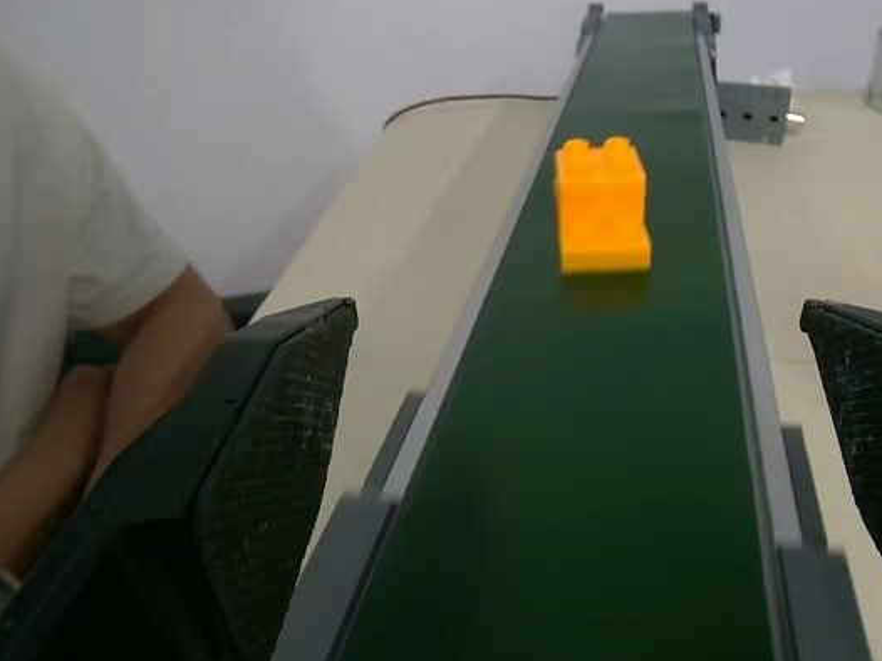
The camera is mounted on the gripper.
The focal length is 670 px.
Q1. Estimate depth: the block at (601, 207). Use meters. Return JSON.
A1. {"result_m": 0.215}

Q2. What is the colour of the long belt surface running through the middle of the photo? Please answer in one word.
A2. Green

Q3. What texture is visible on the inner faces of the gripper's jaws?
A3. The inner faces of the jaws have a fine, grid-like texture.

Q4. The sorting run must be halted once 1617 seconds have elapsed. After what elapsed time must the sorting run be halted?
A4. 1617 seconds

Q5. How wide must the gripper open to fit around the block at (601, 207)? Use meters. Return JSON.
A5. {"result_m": 0.029}

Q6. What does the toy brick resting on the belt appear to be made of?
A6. The toy brick appears to be made of plastic.

